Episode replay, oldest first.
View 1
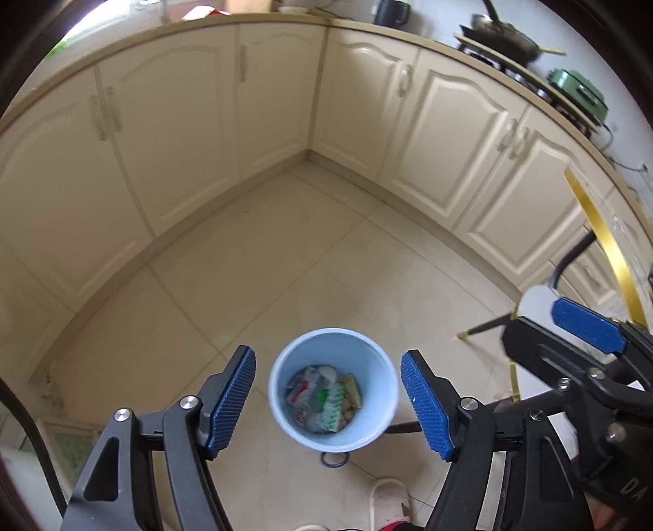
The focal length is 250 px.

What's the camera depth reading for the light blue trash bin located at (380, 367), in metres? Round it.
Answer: 0.59 metres or so.
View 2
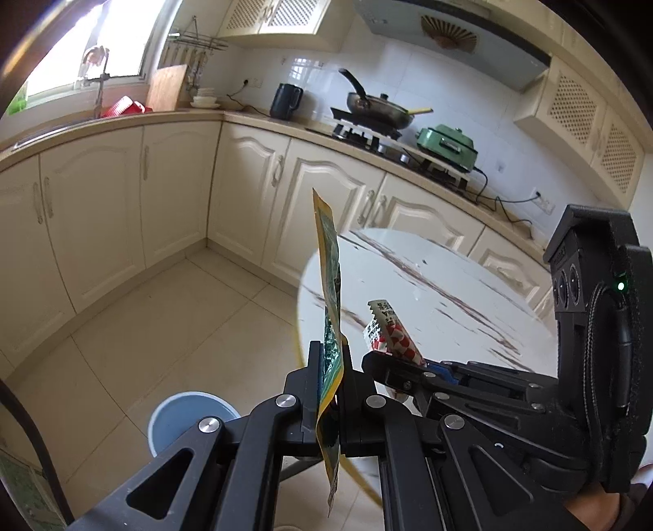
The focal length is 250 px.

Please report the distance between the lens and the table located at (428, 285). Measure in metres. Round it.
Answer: Around 0.41 metres.
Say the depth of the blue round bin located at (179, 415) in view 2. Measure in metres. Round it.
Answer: Looks like 0.55 metres.
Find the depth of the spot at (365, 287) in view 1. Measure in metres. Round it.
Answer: The camera is 0.96 metres from the spot at (365, 287) in view 1.
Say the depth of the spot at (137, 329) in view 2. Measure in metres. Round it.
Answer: 0.87 metres from the camera.
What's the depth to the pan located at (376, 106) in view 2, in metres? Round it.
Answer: The pan located at (376, 106) in view 2 sits about 0.88 metres away.
